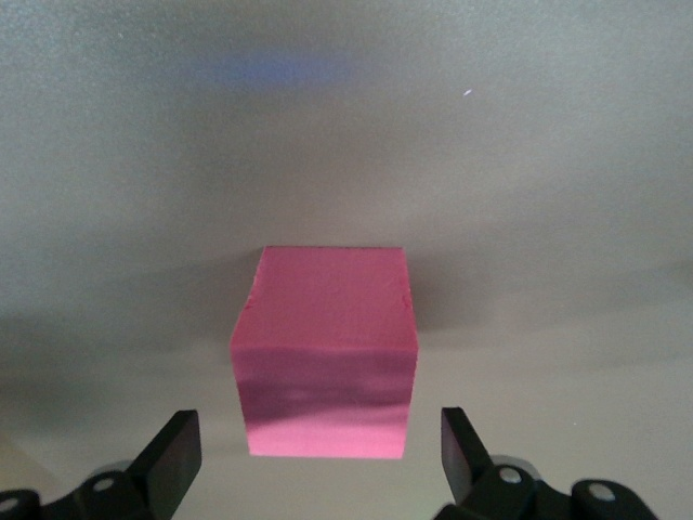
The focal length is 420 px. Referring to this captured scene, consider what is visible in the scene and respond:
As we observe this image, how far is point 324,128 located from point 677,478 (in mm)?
316

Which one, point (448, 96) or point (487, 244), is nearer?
point (448, 96)

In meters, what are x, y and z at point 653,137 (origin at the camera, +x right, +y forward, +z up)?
(0.110, 0.149, 0.045)

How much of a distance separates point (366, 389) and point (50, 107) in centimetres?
14.8

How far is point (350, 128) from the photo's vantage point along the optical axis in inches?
5.89

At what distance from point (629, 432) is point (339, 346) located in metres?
0.218

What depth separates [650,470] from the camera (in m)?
0.267

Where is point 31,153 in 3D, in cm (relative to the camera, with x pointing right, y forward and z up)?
(-12.0, 15.6, 4.1)

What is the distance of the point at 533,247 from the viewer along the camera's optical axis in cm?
17.6

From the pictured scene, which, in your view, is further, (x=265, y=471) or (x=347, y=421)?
(x=265, y=471)

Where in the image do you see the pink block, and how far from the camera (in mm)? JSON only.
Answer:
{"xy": [325, 353], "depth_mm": 130}

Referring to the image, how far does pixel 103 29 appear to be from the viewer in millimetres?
133

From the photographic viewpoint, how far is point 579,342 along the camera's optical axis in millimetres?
205

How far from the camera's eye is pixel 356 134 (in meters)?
0.151

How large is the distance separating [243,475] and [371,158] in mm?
230

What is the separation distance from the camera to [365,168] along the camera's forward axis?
0.158 m

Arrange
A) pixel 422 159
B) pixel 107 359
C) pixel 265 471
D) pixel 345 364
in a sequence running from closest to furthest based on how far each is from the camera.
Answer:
1. pixel 345 364
2. pixel 422 159
3. pixel 107 359
4. pixel 265 471

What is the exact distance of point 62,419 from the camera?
247mm
